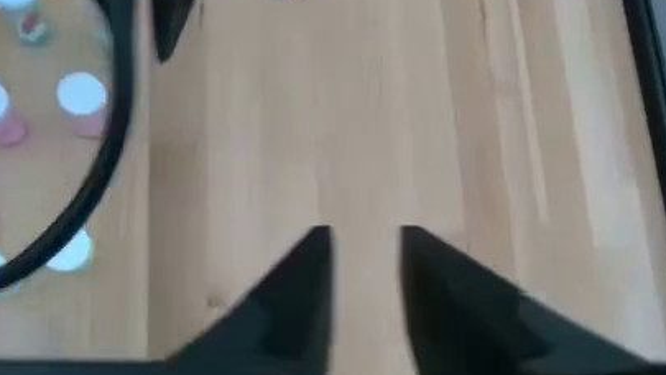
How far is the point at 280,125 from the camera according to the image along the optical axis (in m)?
0.460

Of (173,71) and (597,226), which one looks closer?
(173,71)

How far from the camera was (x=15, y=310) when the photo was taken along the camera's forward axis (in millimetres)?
331

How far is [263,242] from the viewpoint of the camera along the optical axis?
43.6 cm

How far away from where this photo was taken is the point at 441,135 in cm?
50.9

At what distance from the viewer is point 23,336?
33.0 cm

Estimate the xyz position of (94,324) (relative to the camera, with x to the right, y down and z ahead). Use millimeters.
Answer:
(-156, 90, 344)

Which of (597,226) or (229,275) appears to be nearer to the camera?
(229,275)

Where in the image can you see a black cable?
[114, 117]

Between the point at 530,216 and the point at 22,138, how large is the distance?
1.448 ft

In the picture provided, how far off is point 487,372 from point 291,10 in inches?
18.14

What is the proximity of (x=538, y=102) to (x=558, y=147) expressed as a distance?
5.0 cm

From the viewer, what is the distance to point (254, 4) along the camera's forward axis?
47.5 centimetres

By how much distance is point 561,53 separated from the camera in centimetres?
57.7

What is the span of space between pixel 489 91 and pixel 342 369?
0.993ft

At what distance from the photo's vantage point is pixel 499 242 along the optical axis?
19.90 inches

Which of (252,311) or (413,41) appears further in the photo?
(413,41)

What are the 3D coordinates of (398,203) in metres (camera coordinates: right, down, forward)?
(0.058, 0.013, 0.481)
